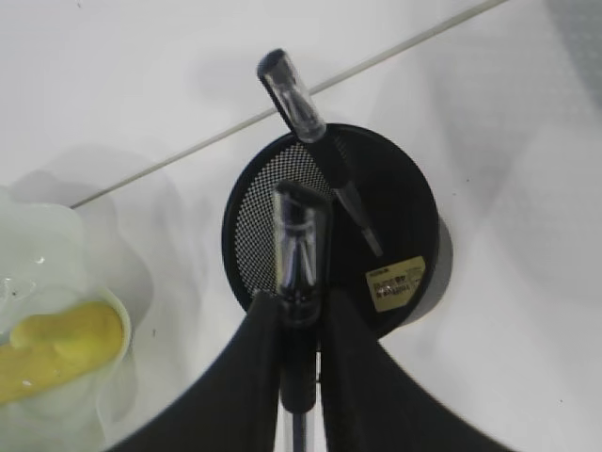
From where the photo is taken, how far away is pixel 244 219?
18.8 centimetres

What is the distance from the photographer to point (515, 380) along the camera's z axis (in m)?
0.227

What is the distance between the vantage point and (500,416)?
22.7 centimetres

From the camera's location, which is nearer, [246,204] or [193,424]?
[193,424]

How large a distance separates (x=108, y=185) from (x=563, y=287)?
305 mm

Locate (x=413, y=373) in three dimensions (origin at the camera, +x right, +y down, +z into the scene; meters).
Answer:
(0.059, 0.087, 0.246)

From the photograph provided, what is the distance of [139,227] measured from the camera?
1.087ft

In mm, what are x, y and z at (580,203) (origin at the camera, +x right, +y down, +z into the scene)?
(136, -2, 227)

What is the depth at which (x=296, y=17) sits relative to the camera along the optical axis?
1.005ft

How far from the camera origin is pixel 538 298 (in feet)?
0.749

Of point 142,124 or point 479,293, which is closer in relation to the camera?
point 479,293

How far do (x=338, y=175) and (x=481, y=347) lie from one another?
123 mm

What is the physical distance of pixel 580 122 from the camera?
233 millimetres

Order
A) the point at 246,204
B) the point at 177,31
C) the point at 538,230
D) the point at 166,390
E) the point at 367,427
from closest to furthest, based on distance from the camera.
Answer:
the point at 367,427 → the point at 246,204 → the point at 538,230 → the point at 166,390 → the point at 177,31

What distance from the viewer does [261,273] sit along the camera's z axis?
0.193 metres

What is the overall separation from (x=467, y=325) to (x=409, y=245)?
0.166ft

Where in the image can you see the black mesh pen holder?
(264, 202)

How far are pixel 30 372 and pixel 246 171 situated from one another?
230mm

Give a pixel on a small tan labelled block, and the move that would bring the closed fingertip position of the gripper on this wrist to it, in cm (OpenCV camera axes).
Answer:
(395,282), offset (4.9, 1.3, 11.8)
